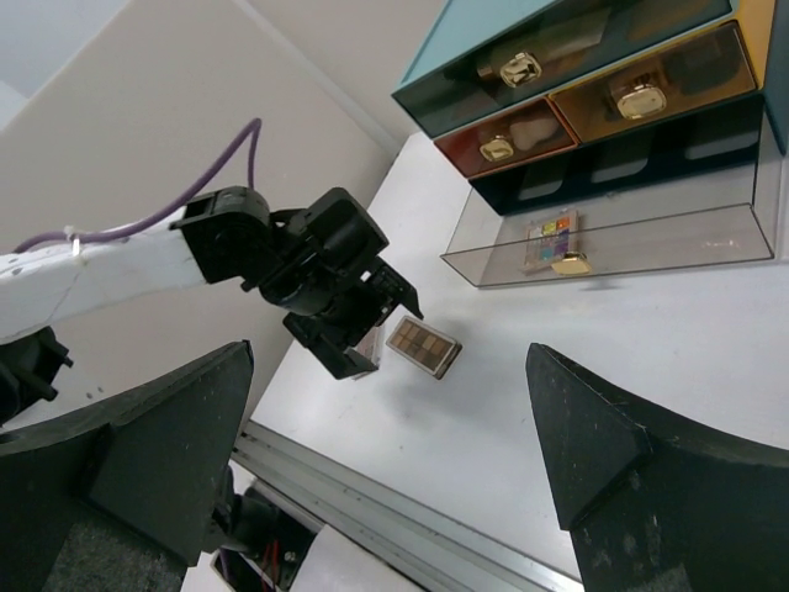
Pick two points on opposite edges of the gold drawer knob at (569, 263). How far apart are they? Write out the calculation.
Actual size ≈ 3.7 cm
Endpoints: (551, 263), (589, 263)
Size in pixels = 589 - 551 = 38 px
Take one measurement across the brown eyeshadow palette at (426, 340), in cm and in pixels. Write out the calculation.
Actual size ≈ 5.0 cm
Endpoints: (413, 361), (434, 329)
Size in pixels = sqrt((434 - 413)^2 + (361 - 329)^2) = 38 px
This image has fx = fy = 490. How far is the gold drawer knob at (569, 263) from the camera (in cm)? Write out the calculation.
Depth = focal length * actual size / size in pixels = 490 * 3.7 / 38 = 47.7 cm
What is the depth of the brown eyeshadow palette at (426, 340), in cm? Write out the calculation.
Depth = focal length * actual size / size in pixels = 490 * 5.0 / 38 = 64.5 cm
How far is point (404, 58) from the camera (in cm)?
92.3
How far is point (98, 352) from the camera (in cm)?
76.0
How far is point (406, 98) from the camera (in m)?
0.555
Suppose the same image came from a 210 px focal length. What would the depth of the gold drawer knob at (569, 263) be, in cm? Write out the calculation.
Depth = focal length * actual size / size in pixels = 210 * 3.7 / 38 = 20.4 cm
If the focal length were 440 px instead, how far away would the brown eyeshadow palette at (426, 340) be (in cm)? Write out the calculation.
Depth = focal length * actual size / size in pixels = 440 * 5.0 / 38 = 57.9 cm
